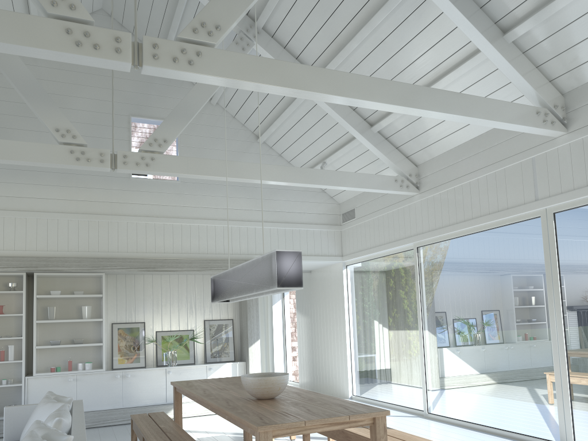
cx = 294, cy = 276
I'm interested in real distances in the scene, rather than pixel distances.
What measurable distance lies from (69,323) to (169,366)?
64.6 inches

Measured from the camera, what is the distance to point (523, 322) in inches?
214

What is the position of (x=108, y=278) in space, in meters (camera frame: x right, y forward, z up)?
(-2.86, 7.81, -0.03)

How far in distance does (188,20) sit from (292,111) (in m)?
1.87

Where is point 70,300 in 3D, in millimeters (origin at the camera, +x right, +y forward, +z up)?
(-3393, 7700, -365)

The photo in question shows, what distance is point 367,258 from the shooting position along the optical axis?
331 inches

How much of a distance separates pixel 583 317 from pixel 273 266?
3.15 m

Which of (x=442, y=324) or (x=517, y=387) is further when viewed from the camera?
(x=442, y=324)

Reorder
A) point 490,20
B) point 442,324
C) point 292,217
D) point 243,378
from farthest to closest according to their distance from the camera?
point 292,217 > point 442,324 > point 490,20 > point 243,378

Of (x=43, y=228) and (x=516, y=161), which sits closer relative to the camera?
(x=516, y=161)

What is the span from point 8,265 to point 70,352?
5.20 feet

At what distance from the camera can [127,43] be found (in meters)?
3.32

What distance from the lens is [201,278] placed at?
8.39 m

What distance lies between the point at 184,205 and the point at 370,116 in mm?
3205

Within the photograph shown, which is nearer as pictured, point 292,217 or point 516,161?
point 516,161

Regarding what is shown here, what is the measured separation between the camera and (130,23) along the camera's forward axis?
779cm

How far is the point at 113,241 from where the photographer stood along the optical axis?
7.56m

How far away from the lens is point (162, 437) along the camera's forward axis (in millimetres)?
4093

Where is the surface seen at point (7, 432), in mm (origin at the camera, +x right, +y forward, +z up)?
(-3037, 5360, -1652)

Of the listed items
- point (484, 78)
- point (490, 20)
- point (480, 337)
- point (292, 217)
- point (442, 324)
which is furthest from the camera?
point (292, 217)

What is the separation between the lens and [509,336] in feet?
18.4

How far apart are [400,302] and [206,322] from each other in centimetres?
315

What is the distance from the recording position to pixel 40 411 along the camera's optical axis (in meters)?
4.62
